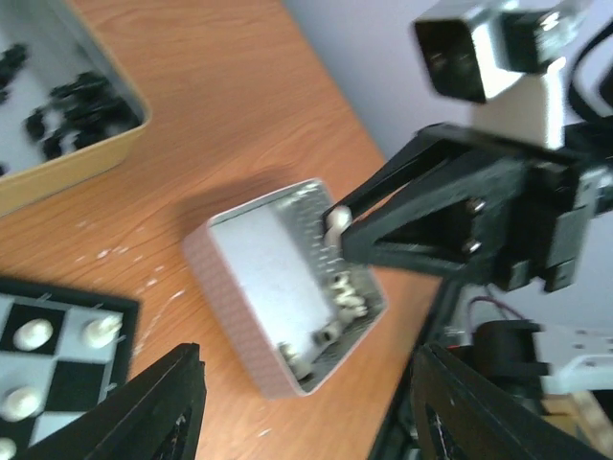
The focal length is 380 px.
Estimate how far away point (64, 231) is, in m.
0.278
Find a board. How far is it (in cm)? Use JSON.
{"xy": [73, 374], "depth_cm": 23.5}
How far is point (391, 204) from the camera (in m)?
0.167
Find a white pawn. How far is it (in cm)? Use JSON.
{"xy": [34, 333], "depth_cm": 22.3}
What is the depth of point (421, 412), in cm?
9.2
